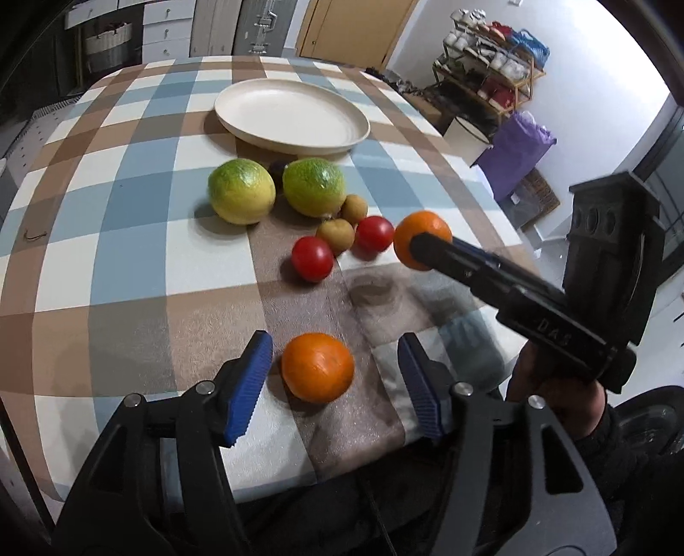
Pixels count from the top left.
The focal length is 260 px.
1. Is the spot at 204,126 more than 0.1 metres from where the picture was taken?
Yes
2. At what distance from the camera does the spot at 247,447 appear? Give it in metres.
0.118 metres
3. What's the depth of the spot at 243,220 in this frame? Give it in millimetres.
177 millimetres
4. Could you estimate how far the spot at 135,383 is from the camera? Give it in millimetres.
113 millimetres
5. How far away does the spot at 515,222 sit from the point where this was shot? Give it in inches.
48.9 inches
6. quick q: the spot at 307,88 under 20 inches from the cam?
Yes
